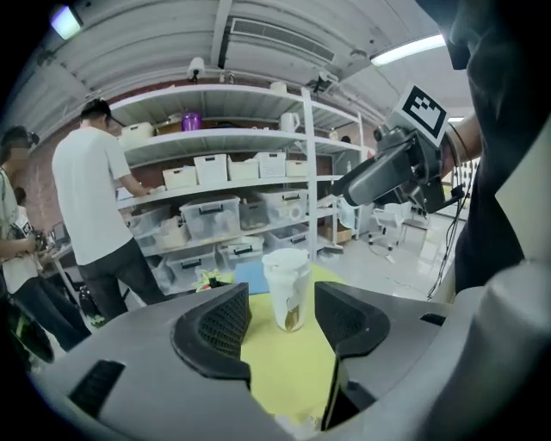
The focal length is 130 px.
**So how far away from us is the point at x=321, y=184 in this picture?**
6.7 feet

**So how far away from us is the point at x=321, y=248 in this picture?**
5.3 feet

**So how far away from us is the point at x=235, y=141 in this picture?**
3.6 feet

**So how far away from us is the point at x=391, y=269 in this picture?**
4.1 feet

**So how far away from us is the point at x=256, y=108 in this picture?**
3.8 feet

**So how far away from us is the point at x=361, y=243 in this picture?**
6.0 feet

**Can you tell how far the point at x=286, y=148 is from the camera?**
5.4 feet

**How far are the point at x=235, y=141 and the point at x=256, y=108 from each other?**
1.7 feet

